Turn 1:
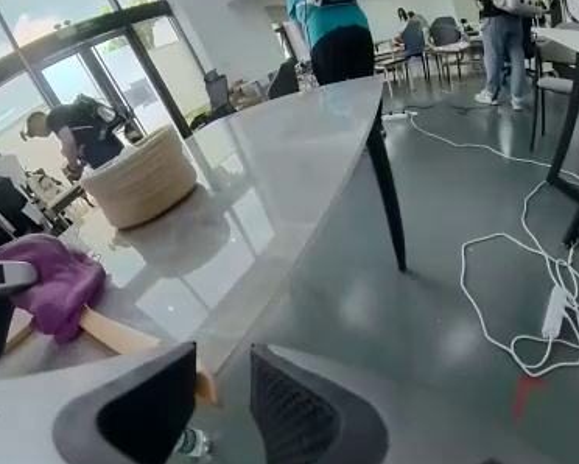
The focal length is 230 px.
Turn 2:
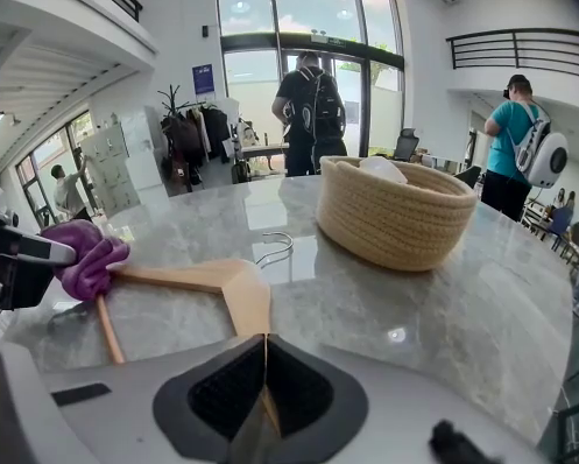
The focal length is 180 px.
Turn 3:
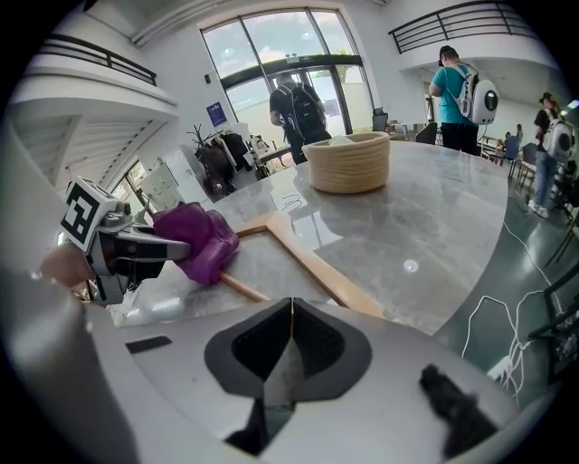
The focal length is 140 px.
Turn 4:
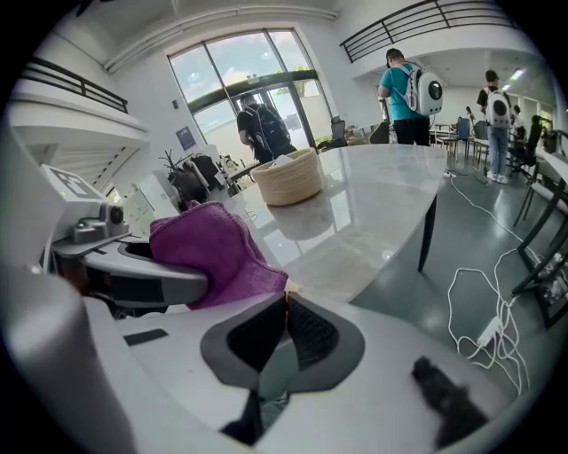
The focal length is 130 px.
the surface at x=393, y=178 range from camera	0.8 feet.
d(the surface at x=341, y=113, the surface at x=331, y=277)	15.0 feet.
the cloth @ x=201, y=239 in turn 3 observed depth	0.6 feet.
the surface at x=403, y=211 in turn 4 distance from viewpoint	0.5 feet.
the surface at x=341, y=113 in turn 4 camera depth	9.8 feet.
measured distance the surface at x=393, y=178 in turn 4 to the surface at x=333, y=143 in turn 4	10.9 feet.
